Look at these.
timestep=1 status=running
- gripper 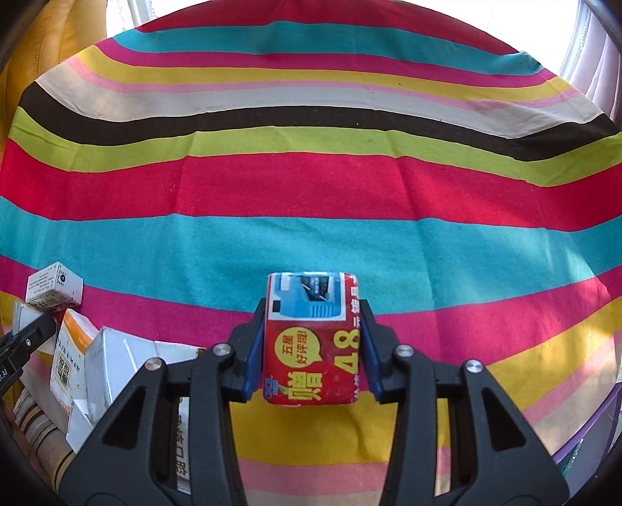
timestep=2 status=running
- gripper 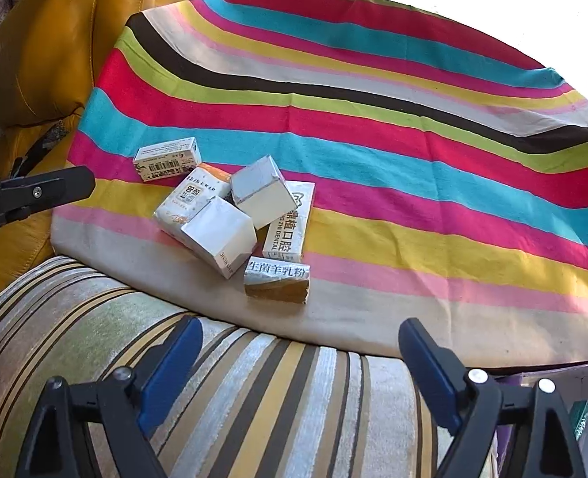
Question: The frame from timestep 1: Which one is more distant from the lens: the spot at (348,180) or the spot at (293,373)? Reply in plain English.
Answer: The spot at (348,180).

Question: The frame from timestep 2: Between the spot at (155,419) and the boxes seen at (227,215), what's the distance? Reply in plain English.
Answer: Best guess: 15.1 cm.

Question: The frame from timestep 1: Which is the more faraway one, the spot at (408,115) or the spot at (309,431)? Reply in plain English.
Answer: That's the spot at (408,115).

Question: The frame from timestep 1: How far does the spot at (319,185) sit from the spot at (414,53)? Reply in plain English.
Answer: roughly 34.0 cm

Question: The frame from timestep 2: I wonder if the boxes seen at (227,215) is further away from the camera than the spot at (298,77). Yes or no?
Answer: no

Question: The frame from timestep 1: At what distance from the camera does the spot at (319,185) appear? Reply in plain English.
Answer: About 16.9 cm from the camera.

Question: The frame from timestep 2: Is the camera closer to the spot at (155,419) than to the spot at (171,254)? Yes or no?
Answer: yes

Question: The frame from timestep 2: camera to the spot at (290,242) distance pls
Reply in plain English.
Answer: 21.0 cm from the camera.

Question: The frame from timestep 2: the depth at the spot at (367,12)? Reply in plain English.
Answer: I'd estimate 39.8 cm.

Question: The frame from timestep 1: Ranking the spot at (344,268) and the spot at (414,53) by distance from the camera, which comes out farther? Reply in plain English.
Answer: The spot at (414,53) is further.

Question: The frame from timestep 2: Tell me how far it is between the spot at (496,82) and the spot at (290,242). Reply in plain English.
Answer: Around 57.3 cm.

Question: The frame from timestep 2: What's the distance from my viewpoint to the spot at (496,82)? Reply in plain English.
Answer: It's about 38.5 cm away.

